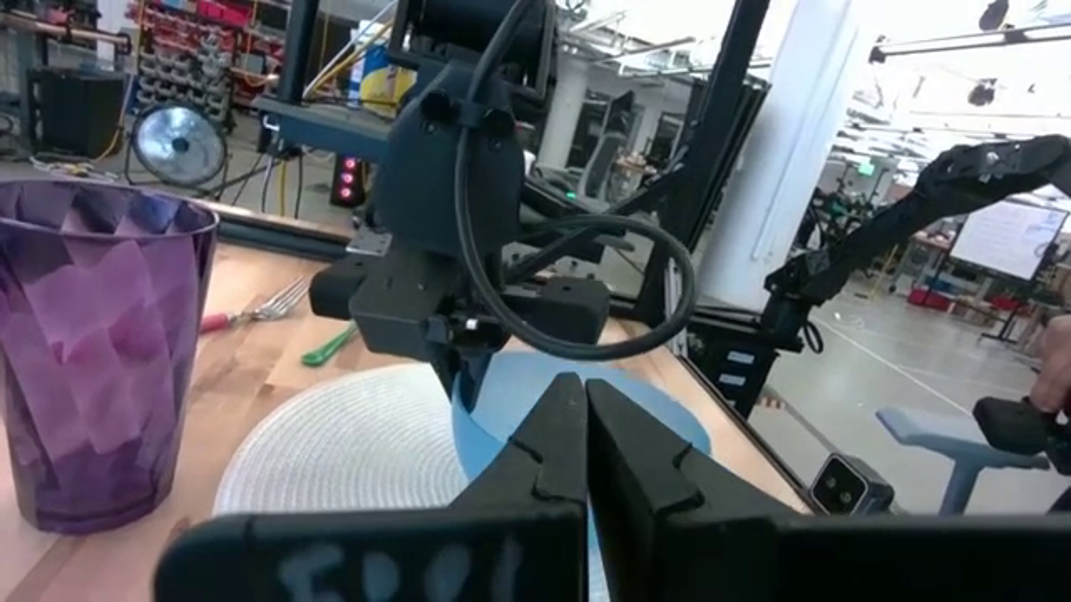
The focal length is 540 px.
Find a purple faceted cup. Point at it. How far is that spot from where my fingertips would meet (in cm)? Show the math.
Where the fingertips would meet: pixel (590, 400), depth: about 11.0 cm
Purple faceted cup: pixel (92, 350), depth: about 20.4 cm
Ahead = object depth - fingertip depth = 20.4 - 11.0 = 9.4 cm
Right of the fingertips: about -18.1 cm
Down from the fingertips: about -0.2 cm
Distance = sqrt(ahead^2 + right^2 + down^2) = sqrt(9.4^2 + (-18.1)^2 + (-0.2)^2) = 20.4 cm
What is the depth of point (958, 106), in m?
3.92
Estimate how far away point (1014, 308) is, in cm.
381.1
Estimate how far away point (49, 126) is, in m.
3.02
